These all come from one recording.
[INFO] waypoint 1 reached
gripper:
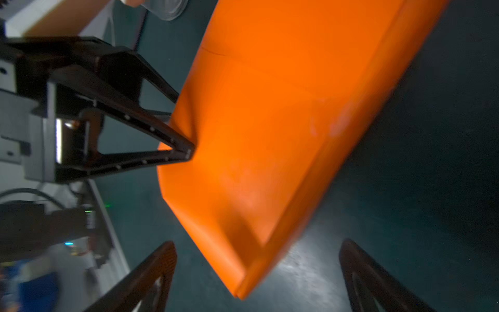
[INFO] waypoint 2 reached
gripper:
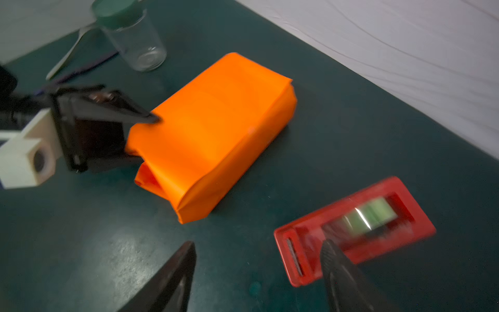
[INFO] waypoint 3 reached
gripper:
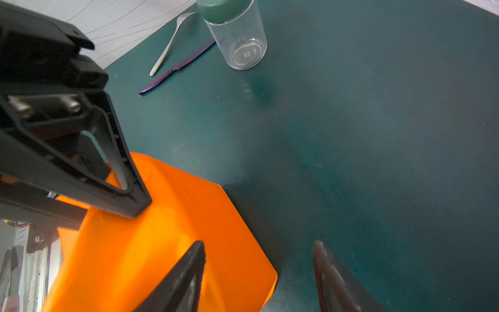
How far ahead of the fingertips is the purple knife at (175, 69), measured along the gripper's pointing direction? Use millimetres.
Still 367 millimeters.

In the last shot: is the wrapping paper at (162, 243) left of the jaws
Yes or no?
Yes

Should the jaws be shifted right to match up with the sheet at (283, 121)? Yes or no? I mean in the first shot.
Yes

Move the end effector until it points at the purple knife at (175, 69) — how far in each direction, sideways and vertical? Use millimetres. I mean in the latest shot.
The move is 176 millimeters left and 70 millimeters up.

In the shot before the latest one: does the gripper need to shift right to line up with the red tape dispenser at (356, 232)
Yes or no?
Yes

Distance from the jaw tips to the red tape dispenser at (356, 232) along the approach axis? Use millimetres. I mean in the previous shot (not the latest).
I'd say 70 millimeters.

